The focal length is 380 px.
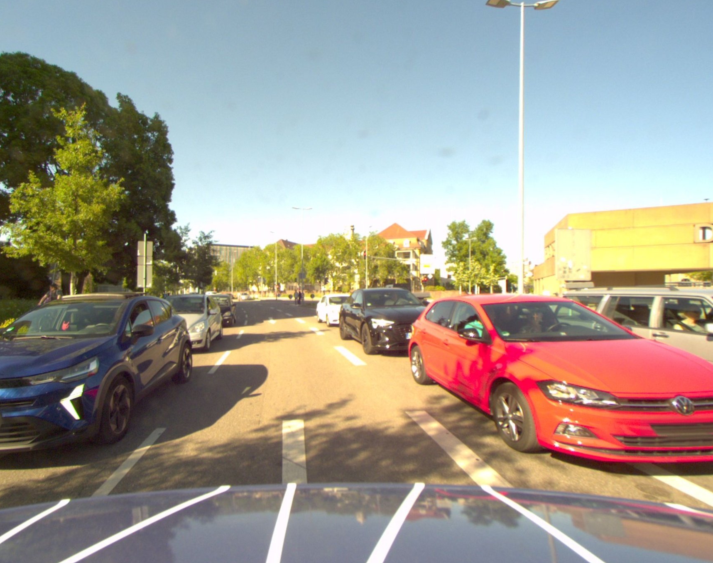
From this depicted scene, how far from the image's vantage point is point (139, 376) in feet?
13.9

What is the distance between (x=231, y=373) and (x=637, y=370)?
644 cm

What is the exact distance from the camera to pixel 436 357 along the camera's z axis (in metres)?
5.39

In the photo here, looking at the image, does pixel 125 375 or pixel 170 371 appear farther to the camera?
pixel 170 371

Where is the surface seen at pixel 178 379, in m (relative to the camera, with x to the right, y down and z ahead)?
(-2.94, 1.61, 5.71)

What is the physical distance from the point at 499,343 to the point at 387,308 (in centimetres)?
581

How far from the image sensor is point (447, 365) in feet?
16.4

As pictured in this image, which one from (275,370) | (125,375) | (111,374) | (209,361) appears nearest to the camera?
(111,374)

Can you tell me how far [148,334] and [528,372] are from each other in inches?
181

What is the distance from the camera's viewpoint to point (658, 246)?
32.4 m

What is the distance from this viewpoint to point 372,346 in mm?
8654

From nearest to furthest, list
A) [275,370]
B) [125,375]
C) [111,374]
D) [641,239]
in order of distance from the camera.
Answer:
[111,374] < [125,375] < [275,370] < [641,239]

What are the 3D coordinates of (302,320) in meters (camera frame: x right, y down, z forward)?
(-3.40, 2.28, 21.92)

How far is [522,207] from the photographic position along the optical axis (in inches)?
603

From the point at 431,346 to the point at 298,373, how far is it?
10.5 ft

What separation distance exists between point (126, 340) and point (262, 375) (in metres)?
3.59

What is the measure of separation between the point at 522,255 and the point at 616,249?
22333mm

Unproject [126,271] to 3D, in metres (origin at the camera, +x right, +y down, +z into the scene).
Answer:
(-20.87, -0.88, 30.94)

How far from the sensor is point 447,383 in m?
5.00

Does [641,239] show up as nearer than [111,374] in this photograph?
No

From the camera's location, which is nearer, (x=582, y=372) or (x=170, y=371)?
(x=582, y=372)

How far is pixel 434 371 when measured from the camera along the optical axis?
547 cm

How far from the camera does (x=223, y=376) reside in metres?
7.26
